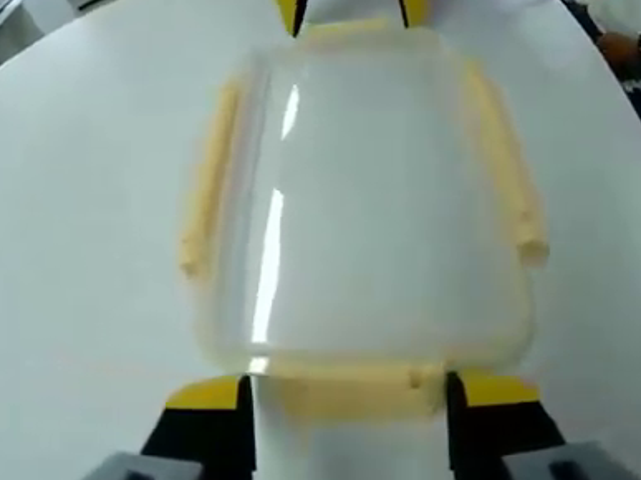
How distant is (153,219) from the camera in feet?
0.584

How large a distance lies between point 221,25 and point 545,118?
0.866 feet

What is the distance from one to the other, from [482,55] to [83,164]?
29.3cm

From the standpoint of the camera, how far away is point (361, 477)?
0.368 feet

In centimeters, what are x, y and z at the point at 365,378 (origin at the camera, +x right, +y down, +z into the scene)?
(1.7, 5.4, 12.8)

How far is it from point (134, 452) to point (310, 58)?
0.820ft

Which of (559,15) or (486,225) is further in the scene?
(559,15)

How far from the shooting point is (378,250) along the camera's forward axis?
0.483 feet

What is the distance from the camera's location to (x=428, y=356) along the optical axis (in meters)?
0.126

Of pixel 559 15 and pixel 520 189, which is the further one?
pixel 559 15

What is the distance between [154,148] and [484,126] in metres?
0.197

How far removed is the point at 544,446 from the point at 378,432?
76mm

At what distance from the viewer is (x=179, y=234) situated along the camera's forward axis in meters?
0.170

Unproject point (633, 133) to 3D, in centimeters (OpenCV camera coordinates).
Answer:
(19.7, -6.4, 14.7)

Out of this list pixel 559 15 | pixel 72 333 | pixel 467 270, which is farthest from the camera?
pixel 559 15

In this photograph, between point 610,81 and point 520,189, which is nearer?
point 520,189

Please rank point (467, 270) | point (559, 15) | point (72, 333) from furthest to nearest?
point (559, 15) → point (72, 333) → point (467, 270)

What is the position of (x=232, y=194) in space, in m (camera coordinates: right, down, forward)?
(-0.045, -0.023, 0.173)

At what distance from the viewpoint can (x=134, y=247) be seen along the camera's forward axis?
17.3cm

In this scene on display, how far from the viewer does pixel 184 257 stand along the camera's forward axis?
16.1 centimetres

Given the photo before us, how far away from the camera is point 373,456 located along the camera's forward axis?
11.5 centimetres

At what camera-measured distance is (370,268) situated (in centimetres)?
14.5

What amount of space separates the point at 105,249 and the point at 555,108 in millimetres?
279
